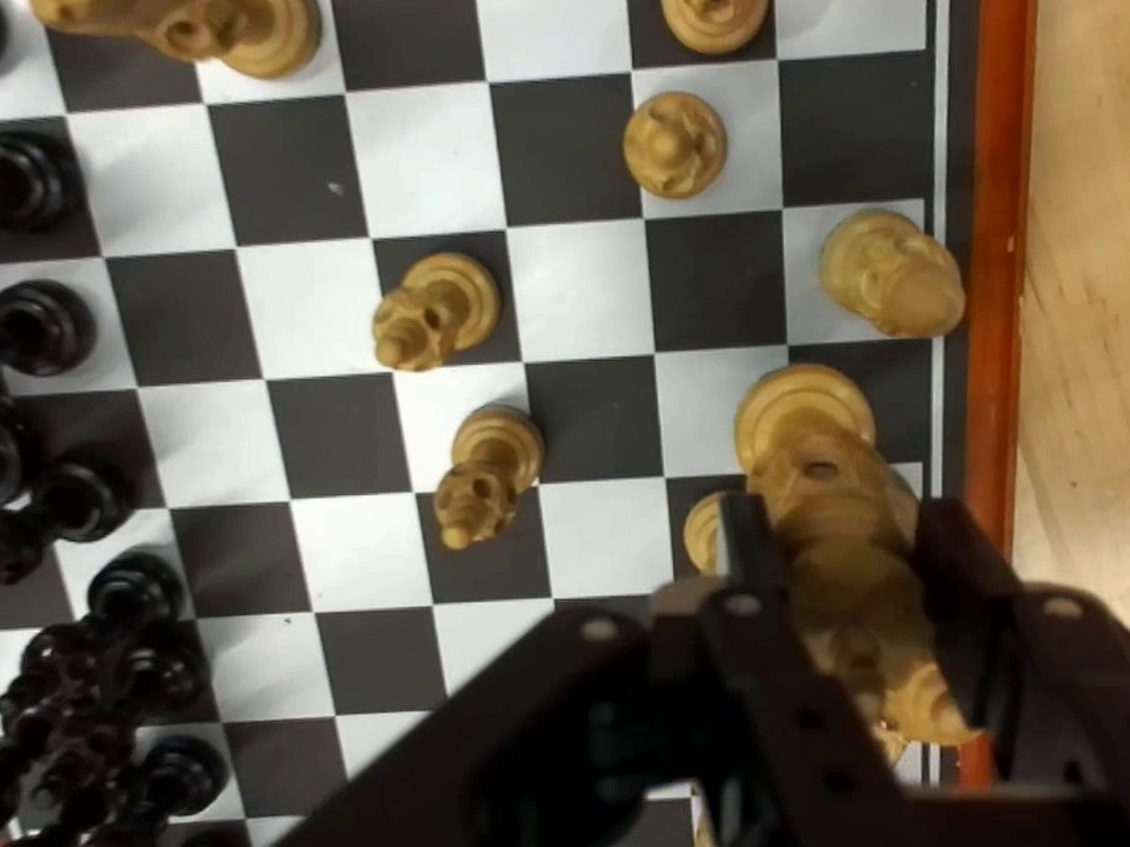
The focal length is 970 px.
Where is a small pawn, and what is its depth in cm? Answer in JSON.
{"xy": [494, 447], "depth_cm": 28.2}
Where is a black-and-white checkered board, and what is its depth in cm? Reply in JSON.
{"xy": [283, 187], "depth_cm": 27.4}
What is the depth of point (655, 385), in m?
0.290
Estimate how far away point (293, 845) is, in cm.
8.4
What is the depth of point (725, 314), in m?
0.283
